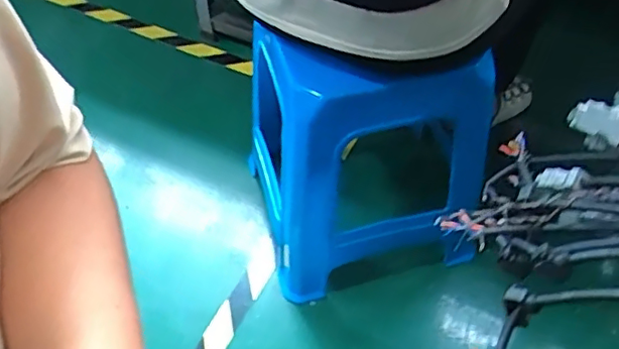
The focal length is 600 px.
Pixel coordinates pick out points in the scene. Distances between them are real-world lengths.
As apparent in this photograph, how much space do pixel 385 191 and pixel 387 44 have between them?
0.686 metres

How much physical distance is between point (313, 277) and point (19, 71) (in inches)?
34.10

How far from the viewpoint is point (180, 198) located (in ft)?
4.517

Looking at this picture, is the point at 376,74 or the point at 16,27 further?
the point at 376,74

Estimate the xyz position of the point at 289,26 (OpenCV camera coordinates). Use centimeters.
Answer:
(-2.5, -19.1, 77.5)

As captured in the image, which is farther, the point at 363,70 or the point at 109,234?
the point at 363,70

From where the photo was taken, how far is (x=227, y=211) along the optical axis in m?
1.318

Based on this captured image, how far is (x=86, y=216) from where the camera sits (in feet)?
1.109

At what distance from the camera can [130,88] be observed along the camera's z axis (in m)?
1.502

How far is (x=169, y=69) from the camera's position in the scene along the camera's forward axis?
5.083 ft

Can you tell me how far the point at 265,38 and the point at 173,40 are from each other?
712 mm

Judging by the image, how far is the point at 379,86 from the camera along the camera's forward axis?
83.1cm

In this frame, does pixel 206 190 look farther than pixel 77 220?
Yes

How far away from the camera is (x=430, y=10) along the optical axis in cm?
72.7

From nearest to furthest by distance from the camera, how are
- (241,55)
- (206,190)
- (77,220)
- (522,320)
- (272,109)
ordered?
(77,220), (522,320), (272,109), (206,190), (241,55)

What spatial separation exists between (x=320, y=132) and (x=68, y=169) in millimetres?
557

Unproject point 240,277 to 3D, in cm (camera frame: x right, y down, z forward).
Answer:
(-14.2, 21.2, 122.7)

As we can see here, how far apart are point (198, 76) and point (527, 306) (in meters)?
1.291

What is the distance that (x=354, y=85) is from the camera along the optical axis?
84.4cm

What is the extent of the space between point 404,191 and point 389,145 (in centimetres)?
11.2

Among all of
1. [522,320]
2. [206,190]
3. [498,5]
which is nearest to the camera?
[522,320]

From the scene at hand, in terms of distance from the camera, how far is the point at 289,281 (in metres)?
1.156

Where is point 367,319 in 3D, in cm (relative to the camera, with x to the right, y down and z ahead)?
(11.1, 27.6, 114.2)
